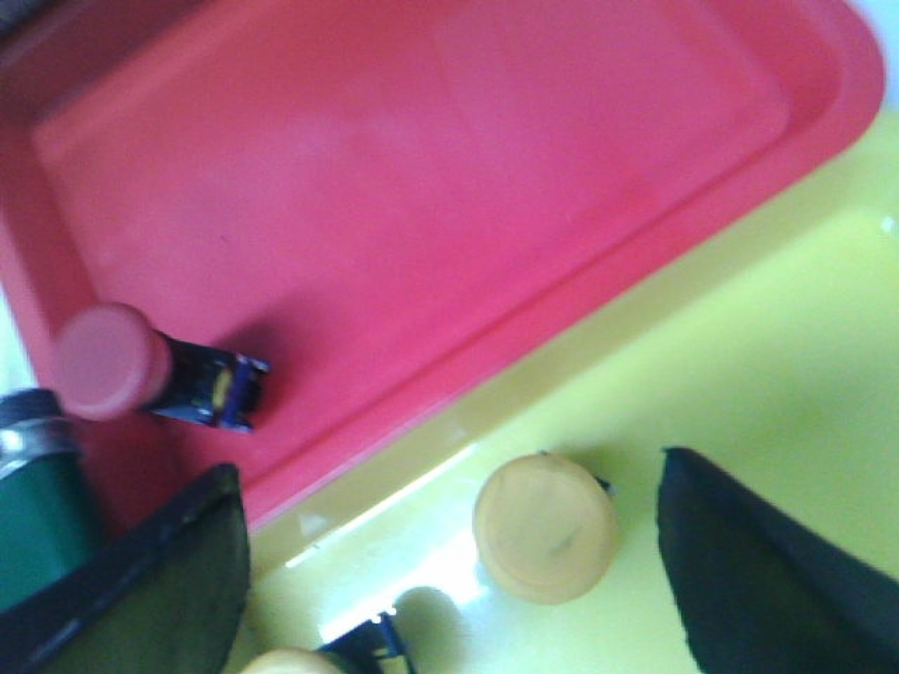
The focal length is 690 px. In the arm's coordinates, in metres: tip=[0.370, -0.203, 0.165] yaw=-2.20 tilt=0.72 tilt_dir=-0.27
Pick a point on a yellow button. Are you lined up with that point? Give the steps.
Yellow button: at (544, 516)
Going straight down, the gripper lands at: (536, 517)
Error right in the picture ≈ 0.001 m
Error up in the picture ≈ 0.000 m
Picture right, in the arm's axes = (cos(yaw), sin(yaw)) = (cos(-2.20), sin(-2.20)) = (-0.589, -0.808)
Picture up, in the arm's axes = (-sin(yaw), cos(yaw)) = (0.808, -0.589)
Move = error right × picture right + error up × picture up = 0.001 × (-0.589, -0.808) + 0.000 × (0.808, -0.589) = (-0.001, -0.001) m
Target = tip + move = (0.370, -0.203) + (-0.001, -0.001) = (0.369, -0.204) m
Distance to move = √((-0.001)² + (-0.001)²) = 0.001 m
Lined up (within 0.02 m)? 0.001 < 0.02, so yes
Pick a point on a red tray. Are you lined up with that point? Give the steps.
Red tray: at (372, 197)
Going straight down, the gripper lands at: (536, 517)
Error right in the picture ≈ -0.076 m
Error up in the picture ≈ 0.138 m
Picture right, in the arm's axes = (cos(yaw), sin(yaw)) = (cos(-2.20), sin(-2.20)) = (-0.589, -0.808)
Picture up, in the arm's axes = (-sin(yaw), cos(yaw)) = (0.808, -0.589)
Move = error right × picture right + error up × picture up = -0.076 × (-0.589, -0.808) + 0.138 × (0.808, -0.589) = (0.156, -0.020) m
Target = tip + move = (0.370, -0.203) + (0.156, -0.020) = (0.526, -0.223) m
Distance to move = √(0.156² + (-0.020)²) = 0.157 m
Lined up (within 0.02 m)? 0.157 ≥ 0.02, so no
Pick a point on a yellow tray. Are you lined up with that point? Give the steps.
Yellow tray: at (753, 354)
Going straight down, the gripper lands at: (536, 517)
Error right in the picture ≈ 0.069 m
Error up in the picture ≈ 0.055 m
Picture right, in the arm's axes = (cos(yaw), sin(yaw)) = (cos(-2.20), sin(-2.20)) = (-0.589, -0.808)
Picture up, in the arm's axes = (-sin(yaw), cos(yaw)) = (0.808, -0.589)
Move = error right × picture right + error up × picture up = 0.069 × (-0.589, -0.808) + 0.055 × (0.808, -0.589) = (0.004, -0.088) m
Target = tip + move = (0.370, -0.203) + (0.004, -0.088) = (0.374, -0.291) m
Distance to move = √(0.004² + (-0.088)²) = 0.088 m
Lined up (within 0.02 m)? 0.088 ≥ 0.02, so no
